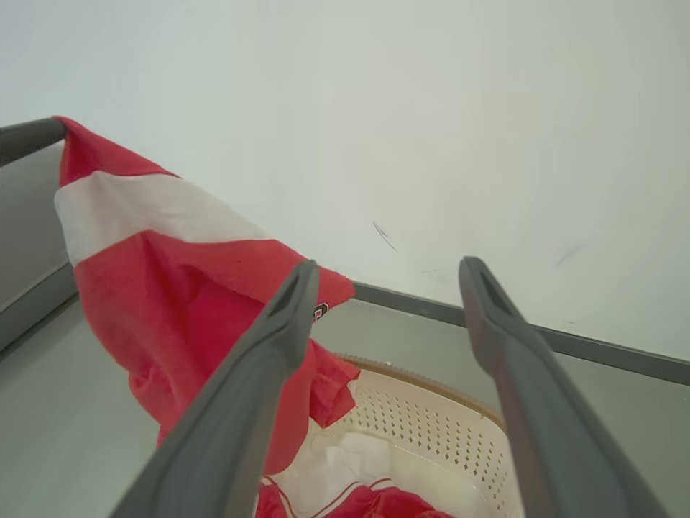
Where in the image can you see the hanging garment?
(183, 288)

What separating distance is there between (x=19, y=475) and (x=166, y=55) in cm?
71.6

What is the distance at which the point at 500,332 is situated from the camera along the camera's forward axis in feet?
0.241

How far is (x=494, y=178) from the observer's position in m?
0.389

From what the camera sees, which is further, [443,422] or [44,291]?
[44,291]

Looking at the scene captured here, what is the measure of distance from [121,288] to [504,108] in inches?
13.88

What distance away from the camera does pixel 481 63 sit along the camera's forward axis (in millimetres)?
323

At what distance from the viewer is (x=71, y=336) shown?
84.6 centimetres

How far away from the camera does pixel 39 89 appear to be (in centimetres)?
81.5

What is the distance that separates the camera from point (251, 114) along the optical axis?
1.726 ft

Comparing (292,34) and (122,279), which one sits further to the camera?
(292,34)

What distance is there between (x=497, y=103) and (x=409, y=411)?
34.6cm

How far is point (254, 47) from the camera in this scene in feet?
1.468

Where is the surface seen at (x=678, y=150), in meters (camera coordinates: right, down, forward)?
(0.293, -0.096, 0.280)

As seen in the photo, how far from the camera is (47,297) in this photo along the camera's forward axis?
2.686ft

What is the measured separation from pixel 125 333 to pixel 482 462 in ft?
1.184

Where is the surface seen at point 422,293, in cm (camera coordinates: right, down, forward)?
(13.1, 5.5, 58.1)

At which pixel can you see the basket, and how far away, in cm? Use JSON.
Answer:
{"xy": [442, 418], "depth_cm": 37.7}

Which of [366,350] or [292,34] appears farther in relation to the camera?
[366,350]
